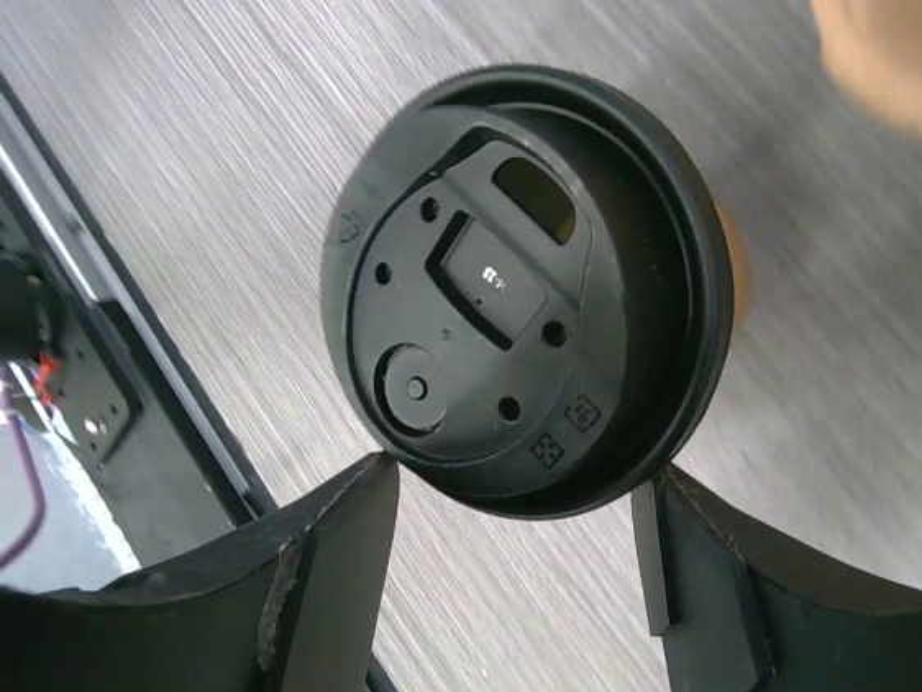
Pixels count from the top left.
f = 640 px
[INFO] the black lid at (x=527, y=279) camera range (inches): 4
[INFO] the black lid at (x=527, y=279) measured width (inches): 3
